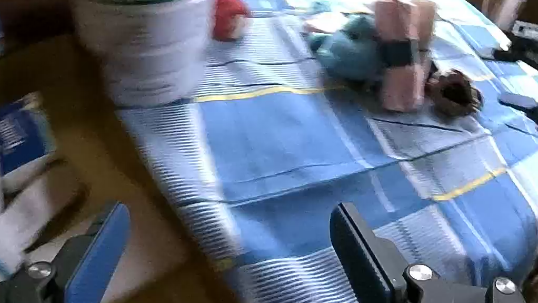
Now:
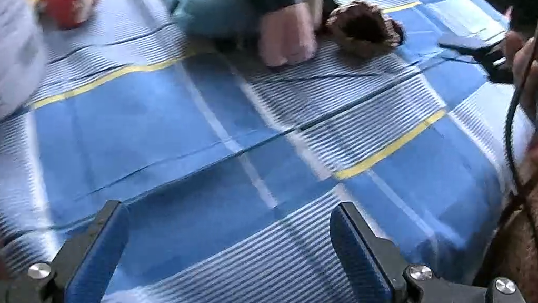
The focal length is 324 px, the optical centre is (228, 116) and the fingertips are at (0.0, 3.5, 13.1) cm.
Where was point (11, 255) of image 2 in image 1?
[183, 218]
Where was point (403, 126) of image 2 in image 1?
[475, 173]
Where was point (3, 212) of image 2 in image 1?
[175, 181]
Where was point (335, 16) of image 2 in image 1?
[436, 78]
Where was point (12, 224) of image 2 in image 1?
[186, 192]
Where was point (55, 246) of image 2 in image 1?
[228, 216]
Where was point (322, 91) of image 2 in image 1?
[422, 136]
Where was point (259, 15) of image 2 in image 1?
[384, 67]
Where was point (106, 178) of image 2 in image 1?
[269, 170]
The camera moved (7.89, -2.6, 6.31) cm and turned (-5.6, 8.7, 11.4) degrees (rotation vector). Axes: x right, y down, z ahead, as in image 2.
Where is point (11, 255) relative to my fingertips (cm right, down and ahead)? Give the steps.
In image 1: (183, 218)
Lens distortion: too large to triangulate
Depth: about 14.8 cm
Right of the camera: about -12.9 cm
Down from the camera: about 8.3 cm
Offset = (right, down, depth) - fingertips = (-12.9, 8.3, 14.8) - (0.0, 3.5, 13.1) = (-12.9, 4.8, 1.7) cm
Between the fingers? no
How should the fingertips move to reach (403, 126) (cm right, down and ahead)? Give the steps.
In image 1: (475, 173)
Lens distortion: noticeable, but triangulation still works here
Corrected for the turn = (475, 173) rotated by (5.6, -8.7, -11.4) degrees = (407, 97)
Disparity in y = 97 - 126 = -29 px
Pixels from centre = 97 - 116 = -19 px
Depth = (focal length * move down - pixels from centre * move ahead) / disparity = (324 * (-2.6) - (-19) * 6.31) / (-29) = (-842.4 - (-119.89)) / (-29) = -722.51 / (-29) = 24.9 cm
Right of the camera: about 15.0 cm
Down from the camera: about 0.8 cm
Offset = (right, down, depth) - fingertips = (15.0, 0.8, 24.9) - (0.0, 3.5, 13.1) = (15.0, -2.7, 11.8) cm
Between the fingers? no
